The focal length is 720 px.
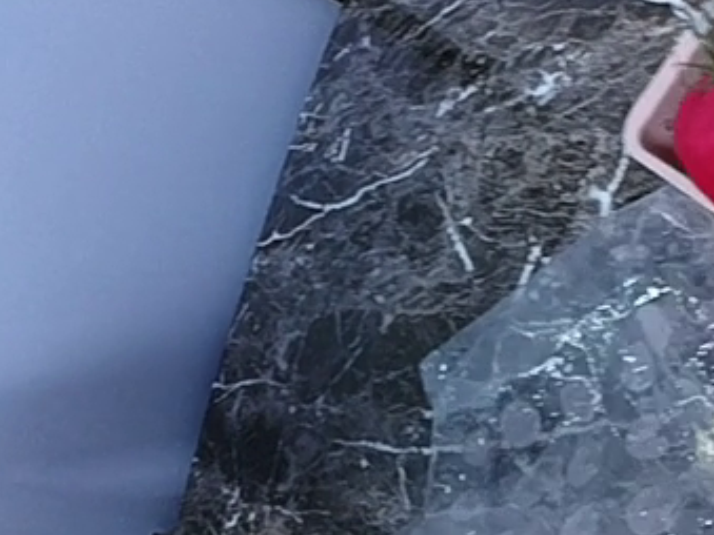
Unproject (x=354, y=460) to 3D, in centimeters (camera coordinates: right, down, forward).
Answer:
(-0.3, 14.1, 51.9)

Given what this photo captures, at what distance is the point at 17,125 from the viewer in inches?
27.69

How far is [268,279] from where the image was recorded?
74.3 cm

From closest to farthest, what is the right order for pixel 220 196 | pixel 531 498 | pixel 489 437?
pixel 531 498, pixel 489 437, pixel 220 196

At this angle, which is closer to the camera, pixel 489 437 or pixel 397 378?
pixel 489 437

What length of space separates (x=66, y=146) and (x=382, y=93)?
0.342 metres

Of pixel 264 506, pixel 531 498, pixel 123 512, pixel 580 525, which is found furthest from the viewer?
pixel 123 512

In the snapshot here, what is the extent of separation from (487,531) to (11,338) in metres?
0.535

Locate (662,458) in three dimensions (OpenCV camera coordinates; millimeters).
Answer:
(147, 91, 318)

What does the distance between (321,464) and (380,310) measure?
12.9 cm

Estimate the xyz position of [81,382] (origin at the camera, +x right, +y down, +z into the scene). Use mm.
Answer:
(-297, 118, 730)

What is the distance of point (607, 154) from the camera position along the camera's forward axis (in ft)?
1.376

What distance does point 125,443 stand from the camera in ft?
2.471

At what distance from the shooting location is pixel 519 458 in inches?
15.47

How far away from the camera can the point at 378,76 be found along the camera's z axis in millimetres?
705

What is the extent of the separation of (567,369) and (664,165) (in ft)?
0.489

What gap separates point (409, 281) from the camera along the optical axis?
1.769 ft

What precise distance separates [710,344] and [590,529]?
0.112 m

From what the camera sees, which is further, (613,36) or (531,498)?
(613,36)

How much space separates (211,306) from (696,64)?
0.629 metres

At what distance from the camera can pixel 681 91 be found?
0.957ft

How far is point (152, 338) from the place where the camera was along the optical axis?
0.776 metres
